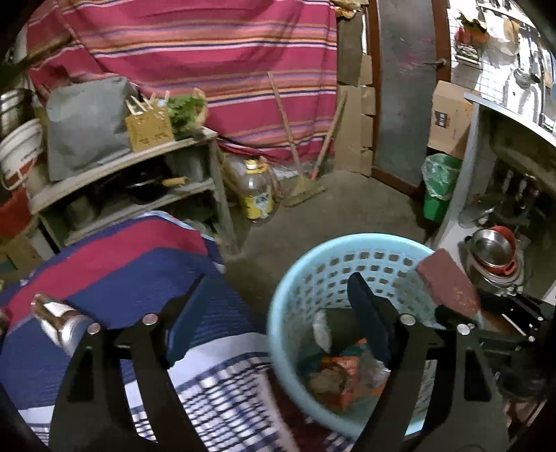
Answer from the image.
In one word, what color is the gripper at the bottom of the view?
Black
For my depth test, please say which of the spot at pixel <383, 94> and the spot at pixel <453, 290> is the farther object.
Ranking the spot at pixel <383, 94> and the spot at pixel <453, 290> by depth, the farther comes out as the spot at pixel <383, 94>.
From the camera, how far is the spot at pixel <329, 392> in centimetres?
The spot at pixel <329, 392> appears at a camera distance of 25.5 centimeters.
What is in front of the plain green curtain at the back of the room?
The curtain at the back is red with stripes, not plain green.
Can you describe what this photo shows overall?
A black gripper reaches over a cluttered household area, with a large round light-blue basin holding some packets in front of it. A striped cloth covers the surface on the left, and a shelf with kitchen items stands behind it. Farther back are brooms, cardboard boxes, a door and a red striped curtain.
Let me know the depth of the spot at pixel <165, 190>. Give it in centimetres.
From where the picture was taken, the spot at pixel <165, 190> is about 72.0 centimeters away.
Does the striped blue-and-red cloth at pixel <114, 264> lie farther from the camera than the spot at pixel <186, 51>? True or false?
False.
